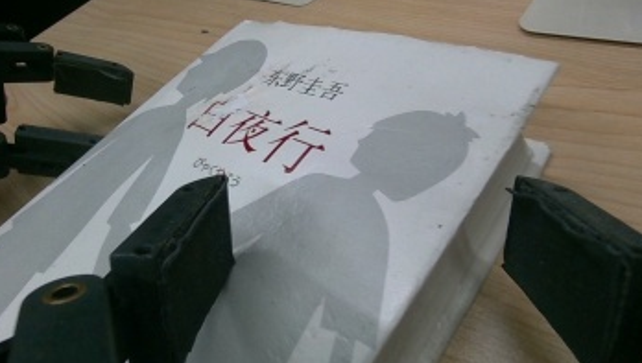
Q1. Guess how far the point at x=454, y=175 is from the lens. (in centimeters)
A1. 9.7 cm.

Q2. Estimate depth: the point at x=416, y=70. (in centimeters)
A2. 12.6 cm.

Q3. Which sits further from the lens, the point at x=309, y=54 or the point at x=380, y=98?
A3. The point at x=309, y=54.

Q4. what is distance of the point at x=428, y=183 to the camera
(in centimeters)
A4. 9.8 cm.

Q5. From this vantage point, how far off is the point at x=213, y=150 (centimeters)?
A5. 13.0 cm.

